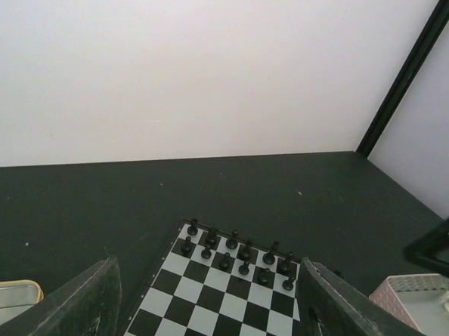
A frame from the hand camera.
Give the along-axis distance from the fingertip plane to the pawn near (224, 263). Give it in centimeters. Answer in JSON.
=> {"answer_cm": 26.4}
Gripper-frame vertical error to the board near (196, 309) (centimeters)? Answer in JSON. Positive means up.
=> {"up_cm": -24.5}
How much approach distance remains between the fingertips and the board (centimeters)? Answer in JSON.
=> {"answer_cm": 19.4}
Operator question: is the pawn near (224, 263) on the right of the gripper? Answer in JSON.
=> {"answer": true}
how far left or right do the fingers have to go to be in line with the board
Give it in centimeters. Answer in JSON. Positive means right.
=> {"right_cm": -1.9}
